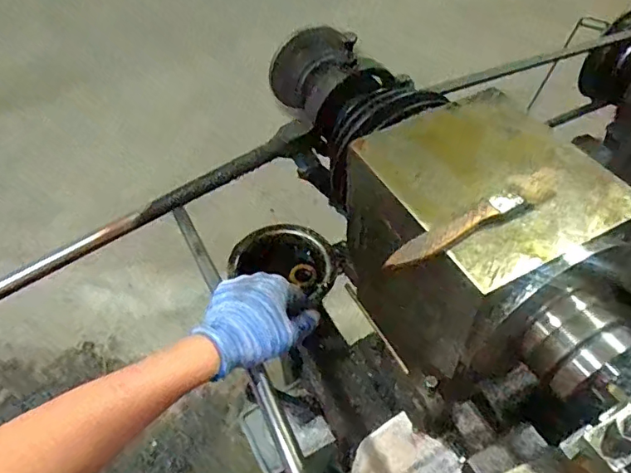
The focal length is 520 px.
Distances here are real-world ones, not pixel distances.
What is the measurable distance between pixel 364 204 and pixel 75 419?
0.904ft

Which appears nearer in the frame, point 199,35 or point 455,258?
point 455,258

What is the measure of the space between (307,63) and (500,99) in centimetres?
22.9

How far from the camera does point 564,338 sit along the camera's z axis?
0.365 meters

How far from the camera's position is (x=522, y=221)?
0.368 m

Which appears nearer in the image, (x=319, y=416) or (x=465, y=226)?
(x=465, y=226)

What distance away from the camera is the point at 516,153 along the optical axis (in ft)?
1.353

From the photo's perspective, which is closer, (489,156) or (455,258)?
(455,258)

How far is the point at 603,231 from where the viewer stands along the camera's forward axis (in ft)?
1.182

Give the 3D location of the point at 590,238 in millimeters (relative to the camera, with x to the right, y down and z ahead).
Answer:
(188, 1, 357)

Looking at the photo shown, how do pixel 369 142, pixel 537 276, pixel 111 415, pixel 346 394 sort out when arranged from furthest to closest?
1. pixel 346 394
2. pixel 369 142
3. pixel 111 415
4. pixel 537 276

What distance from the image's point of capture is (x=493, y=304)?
0.349 m

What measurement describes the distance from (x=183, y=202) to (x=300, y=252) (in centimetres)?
23.4

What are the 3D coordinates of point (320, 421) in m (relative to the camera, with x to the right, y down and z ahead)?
(0.007, 0.228, 0.640)

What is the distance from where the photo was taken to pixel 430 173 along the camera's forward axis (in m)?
0.404

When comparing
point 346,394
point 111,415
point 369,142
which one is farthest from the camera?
point 346,394

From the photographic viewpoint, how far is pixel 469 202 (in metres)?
0.384

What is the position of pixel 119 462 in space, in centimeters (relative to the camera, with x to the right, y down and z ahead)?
(-46.8, 54.0, 124.3)

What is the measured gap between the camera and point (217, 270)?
0.662 m

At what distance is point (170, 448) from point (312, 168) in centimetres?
105.1

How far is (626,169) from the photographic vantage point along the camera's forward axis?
1.820 ft

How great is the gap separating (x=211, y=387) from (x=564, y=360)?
1.185 m

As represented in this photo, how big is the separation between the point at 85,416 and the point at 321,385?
0.336m
